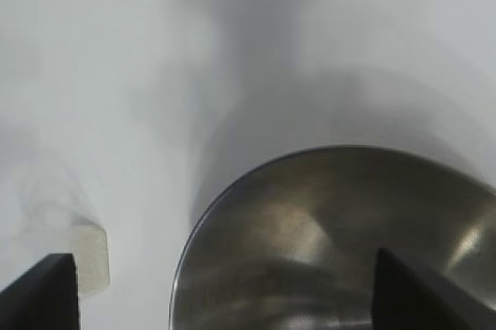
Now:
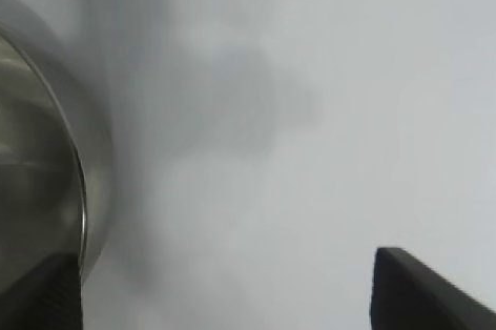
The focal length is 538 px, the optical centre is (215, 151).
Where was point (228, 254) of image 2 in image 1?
out of view
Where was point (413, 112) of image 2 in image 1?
out of view
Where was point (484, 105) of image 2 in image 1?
out of view
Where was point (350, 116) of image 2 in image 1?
out of view
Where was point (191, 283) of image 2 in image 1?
out of view
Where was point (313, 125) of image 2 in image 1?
out of view
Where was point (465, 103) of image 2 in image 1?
out of view
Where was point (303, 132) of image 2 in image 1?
out of view
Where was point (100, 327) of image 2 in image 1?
out of view
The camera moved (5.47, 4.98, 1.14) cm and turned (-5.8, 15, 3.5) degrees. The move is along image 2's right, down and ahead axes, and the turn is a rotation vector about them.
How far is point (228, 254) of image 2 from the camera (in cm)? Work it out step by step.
Same point in image 1: out of view, so can't triangulate
Estimated depth ≈ 31.4 cm
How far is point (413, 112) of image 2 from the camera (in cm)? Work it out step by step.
Same point in image 1: out of view, so can't triangulate
Estimated depth ≈ 28.3 cm
